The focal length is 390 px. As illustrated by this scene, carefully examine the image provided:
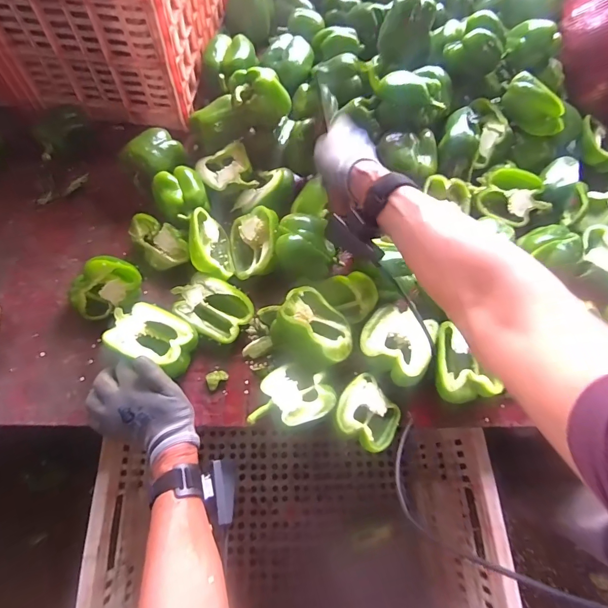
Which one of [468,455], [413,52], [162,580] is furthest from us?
[413,52]

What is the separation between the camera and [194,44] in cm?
67.3

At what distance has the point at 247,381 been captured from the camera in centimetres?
52.2

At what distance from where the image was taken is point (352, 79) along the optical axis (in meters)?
0.72

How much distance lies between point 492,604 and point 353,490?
1.061 feet

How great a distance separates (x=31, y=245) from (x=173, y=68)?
36.7 cm

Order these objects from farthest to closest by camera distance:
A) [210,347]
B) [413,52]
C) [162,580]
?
[413,52] > [210,347] > [162,580]

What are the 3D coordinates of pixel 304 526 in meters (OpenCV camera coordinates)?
(-0.003, 0.458, 0.801)

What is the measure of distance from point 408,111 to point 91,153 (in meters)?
0.55

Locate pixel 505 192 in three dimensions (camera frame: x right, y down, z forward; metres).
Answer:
(0.314, -0.174, 0.620)

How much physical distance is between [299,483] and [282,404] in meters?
0.44

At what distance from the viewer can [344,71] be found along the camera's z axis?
2.337 ft

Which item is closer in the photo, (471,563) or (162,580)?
(162,580)

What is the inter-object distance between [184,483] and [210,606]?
11.3 centimetres

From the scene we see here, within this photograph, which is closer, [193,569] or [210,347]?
[193,569]

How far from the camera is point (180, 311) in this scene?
0.53 metres

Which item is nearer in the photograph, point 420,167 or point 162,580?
point 162,580

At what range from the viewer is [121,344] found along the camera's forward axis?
46.9 cm

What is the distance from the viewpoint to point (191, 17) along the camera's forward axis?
648mm

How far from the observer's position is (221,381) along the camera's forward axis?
1.687ft

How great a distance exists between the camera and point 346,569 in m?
0.78

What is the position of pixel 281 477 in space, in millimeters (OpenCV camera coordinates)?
(-51, 370, 825)

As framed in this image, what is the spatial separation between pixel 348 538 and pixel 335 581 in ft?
0.26
